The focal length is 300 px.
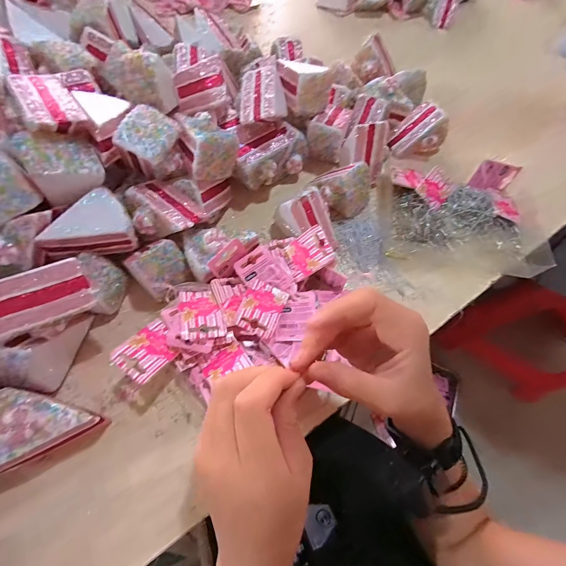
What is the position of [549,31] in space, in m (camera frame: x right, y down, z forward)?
(0.704, -0.666, 0.788)

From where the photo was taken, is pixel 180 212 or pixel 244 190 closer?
pixel 180 212

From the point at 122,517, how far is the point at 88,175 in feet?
1.106

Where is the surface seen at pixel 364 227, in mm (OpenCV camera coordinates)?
(114, -78, 418)

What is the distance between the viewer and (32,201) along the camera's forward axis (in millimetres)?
292

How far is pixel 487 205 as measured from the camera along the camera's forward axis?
433 mm

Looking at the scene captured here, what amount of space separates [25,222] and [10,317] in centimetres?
9.3

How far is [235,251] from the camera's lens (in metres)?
0.333

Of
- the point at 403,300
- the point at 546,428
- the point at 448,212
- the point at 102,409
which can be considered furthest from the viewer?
the point at 546,428

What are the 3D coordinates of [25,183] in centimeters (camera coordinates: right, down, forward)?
(-24.4, -9.5, 28.3)

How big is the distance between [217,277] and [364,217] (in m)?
0.229

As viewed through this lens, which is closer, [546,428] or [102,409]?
[102,409]

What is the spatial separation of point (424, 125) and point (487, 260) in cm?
22.9

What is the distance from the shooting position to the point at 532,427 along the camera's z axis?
54.42 inches

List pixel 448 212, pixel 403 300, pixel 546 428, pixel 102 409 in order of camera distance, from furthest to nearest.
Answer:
pixel 546 428 > pixel 448 212 > pixel 403 300 > pixel 102 409

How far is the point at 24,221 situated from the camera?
283 mm

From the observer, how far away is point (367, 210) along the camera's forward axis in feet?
1.436

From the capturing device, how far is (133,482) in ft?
0.941

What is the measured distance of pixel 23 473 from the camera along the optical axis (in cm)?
27.2

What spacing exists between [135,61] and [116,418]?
40.9 centimetres

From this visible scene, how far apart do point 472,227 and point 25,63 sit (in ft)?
2.033

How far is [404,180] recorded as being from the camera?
1.469ft

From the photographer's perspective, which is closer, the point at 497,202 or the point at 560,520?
the point at 497,202
